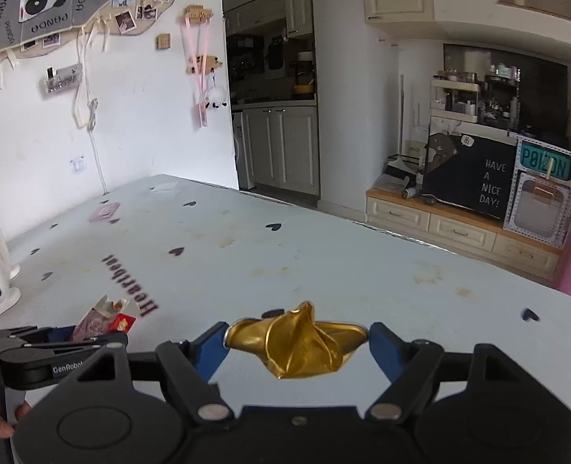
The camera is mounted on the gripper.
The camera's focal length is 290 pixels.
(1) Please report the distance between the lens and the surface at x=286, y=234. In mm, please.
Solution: 488 millimetres
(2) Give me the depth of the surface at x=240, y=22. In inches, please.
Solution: 93.3 inches
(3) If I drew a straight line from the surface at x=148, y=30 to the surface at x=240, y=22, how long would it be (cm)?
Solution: 207.7 centimetres
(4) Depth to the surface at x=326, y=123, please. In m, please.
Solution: 2.121 metres
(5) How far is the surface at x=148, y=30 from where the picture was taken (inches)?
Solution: 31.5 inches
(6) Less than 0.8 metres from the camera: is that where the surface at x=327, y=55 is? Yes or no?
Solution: no
